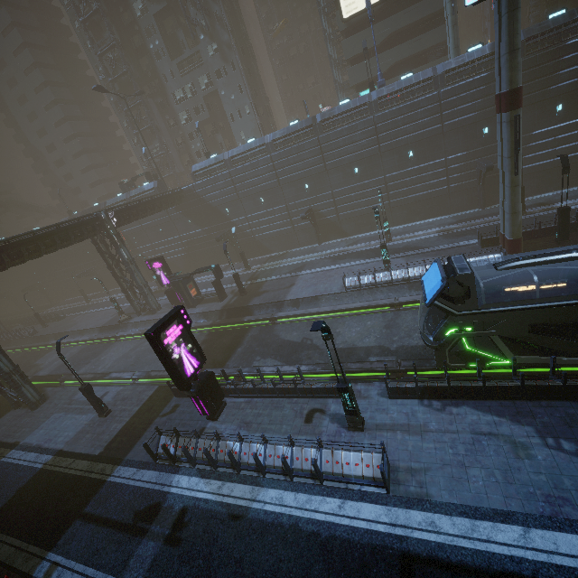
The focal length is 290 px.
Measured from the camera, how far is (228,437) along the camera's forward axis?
13836 mm

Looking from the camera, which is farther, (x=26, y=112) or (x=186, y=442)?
(x=26, y=112)

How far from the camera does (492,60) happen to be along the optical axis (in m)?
25.3

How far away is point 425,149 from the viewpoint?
29625 millimetres

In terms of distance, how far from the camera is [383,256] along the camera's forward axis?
23.8 meters

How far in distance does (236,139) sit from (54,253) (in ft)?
132

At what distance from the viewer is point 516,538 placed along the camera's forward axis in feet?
25.2

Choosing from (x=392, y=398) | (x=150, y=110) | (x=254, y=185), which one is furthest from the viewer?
(x=150, y=110)

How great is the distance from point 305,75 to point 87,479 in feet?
239

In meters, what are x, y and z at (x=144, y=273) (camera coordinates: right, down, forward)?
(-25.09, -2.74, 50.03)

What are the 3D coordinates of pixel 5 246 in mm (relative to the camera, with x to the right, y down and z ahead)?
(-21079, -3194, 21516)

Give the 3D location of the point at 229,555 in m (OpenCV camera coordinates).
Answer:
(-1.93, 8.71, 9.43)

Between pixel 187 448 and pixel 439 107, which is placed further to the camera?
pixel 439 107

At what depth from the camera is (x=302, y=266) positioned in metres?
31.8

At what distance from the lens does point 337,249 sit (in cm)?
3328

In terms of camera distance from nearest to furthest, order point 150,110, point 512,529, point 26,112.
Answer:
point 512,529
point 150,110
point 26,112

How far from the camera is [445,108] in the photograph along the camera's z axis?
90.1 ft

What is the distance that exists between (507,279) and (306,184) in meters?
26.4

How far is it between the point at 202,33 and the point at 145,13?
9.85 metres

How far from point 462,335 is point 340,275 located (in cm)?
1525

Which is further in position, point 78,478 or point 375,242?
point 375,242

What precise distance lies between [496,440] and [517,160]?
53.7 feet

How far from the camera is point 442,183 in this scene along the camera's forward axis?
30.5 metres
